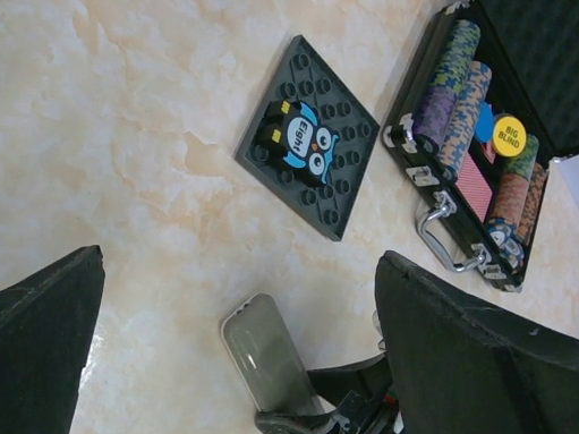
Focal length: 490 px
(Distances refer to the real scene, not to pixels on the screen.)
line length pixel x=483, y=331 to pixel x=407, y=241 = 45.3 cm.
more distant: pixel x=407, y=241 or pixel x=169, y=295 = Pixel x=407, y=241.
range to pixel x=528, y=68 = 63.9 cm.
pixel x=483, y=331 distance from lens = 9.1 cm.
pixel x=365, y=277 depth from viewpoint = 48.3 cm.
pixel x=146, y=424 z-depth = 31.5 cm.
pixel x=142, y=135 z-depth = 31.7 cm.
